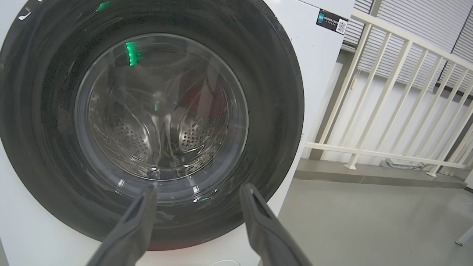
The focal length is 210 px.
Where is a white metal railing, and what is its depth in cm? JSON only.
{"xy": [426, 128], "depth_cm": 124.7}
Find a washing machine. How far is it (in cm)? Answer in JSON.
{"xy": [132, 95], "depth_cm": 34.6}
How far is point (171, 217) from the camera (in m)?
0.40
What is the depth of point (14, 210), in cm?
34.5
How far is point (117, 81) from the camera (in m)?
0.33
